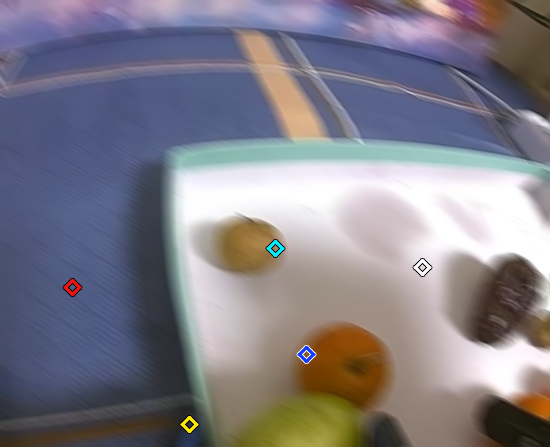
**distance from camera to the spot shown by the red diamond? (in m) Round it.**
0.15

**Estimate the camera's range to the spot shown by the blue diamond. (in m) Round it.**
0.14

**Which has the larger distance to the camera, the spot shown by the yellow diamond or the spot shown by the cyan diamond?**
spot shown by the cyan diamond

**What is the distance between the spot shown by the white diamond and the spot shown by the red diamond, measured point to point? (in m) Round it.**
0.18

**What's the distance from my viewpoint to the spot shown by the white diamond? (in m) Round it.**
0.20

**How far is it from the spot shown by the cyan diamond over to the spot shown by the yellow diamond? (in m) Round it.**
0.09

